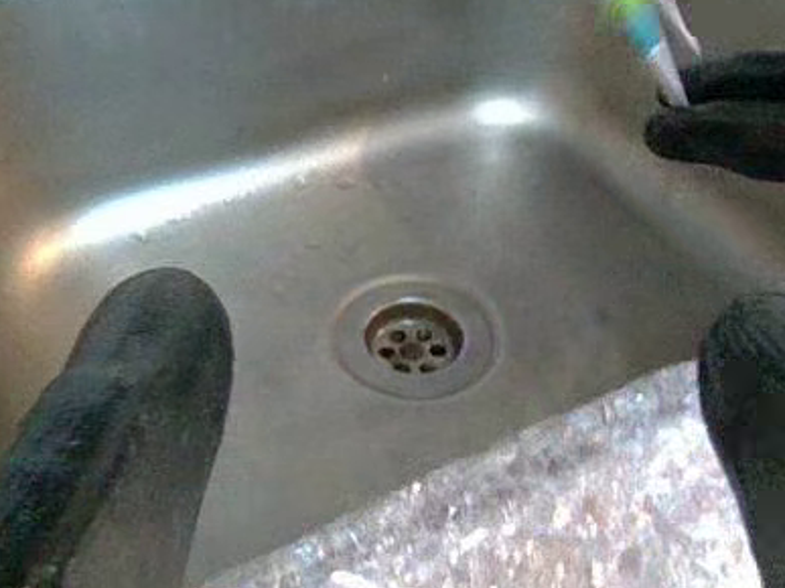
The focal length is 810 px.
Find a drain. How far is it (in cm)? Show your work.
Location: (414, 337)
Edges: (335, 339), (491, 339)
Size in the image = 491 - 335 = 156 px
Real size ≈ 8.2 cm
Distance from the camera = focal length * real size / size in the image = 810 * 8.2 / 156 = 42.6 cm
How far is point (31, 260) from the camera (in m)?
0.405
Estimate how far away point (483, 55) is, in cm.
51.8
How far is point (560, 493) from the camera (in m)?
0.140
